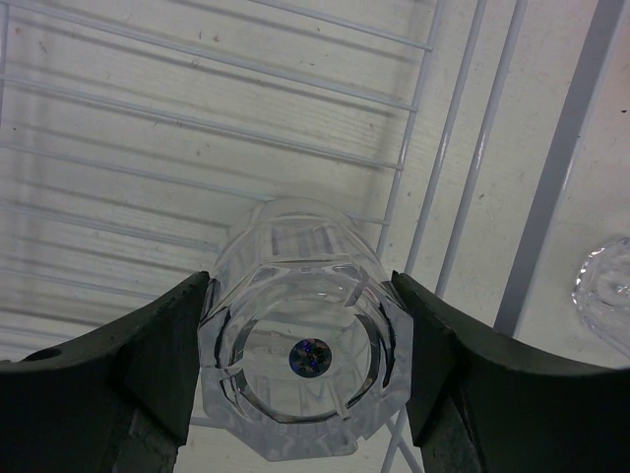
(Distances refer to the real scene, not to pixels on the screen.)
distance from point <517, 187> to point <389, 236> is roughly 82 mm
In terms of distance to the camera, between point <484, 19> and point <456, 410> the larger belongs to point <484, 19>.
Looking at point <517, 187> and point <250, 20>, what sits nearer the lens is point <250, 20>.
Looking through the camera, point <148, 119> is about 201 mm away.
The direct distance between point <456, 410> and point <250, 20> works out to 199 mm.
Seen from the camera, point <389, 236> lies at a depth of 225 mm.
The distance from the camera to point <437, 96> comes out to 211 mm.
